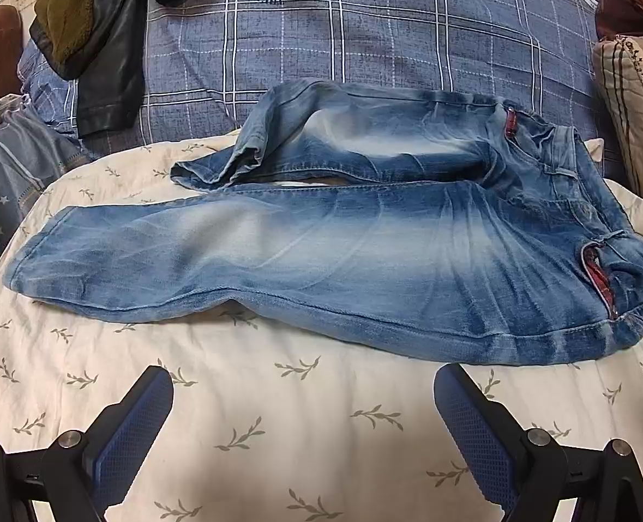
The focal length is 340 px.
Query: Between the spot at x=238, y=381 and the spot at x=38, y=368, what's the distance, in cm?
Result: 16.6 cm.
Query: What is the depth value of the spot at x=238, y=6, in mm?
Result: 377 mm.
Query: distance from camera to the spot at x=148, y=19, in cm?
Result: 40.0 cm.
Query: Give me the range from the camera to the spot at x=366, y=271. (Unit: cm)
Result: 27.4 cm.
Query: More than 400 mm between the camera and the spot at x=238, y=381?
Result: No.
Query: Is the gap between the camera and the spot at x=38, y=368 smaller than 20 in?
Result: Yes.
